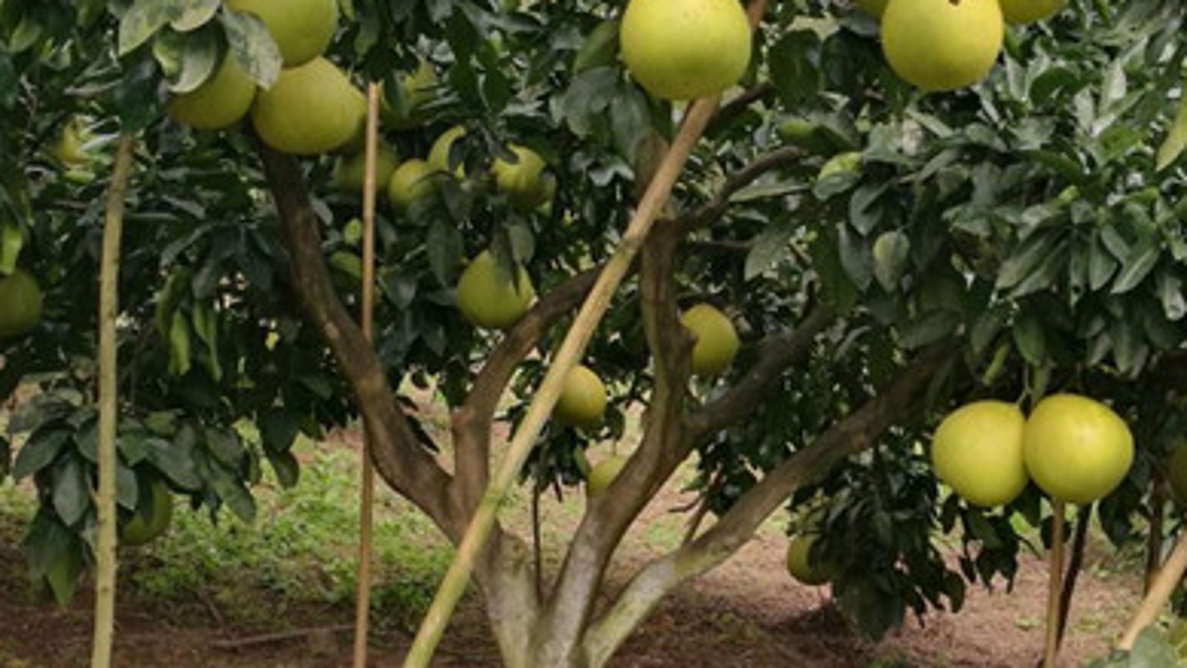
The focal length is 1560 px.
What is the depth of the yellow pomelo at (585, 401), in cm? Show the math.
Opposite edges: (589, 367), (567, 425)
Real span ≈ 16.1 cm
Span in pixels = sqrt((589 - 567)^2 + (425 - 367)^2) = 62 px
Distance = focal length * real span / span in pixels = 1560 * 16.1 / 62 = 405.1 cm
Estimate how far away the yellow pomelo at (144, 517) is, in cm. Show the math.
Opposite edges: (167, 488), (125, 545)
Real span ≈ 14.6 cm
Span in pixels = sqrt((167 - 125)^2 + (545 - 488)^2) = 71 px
Distance = focal length * real span / span in pixels = 1560 * 14.6 / 71 = 320.8 cm
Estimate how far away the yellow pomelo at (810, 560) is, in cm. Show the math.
Opposite edges: (796, 532), (817, 588)
Real span ≈ 18.3 cm
Span in pixels = sqrt((817 - 796)^2 + (588 - 532)^2) = 60 px
Distance = focal length * real span / span in pixels = 1560 * 18.3 / 60 = 475.8 cm
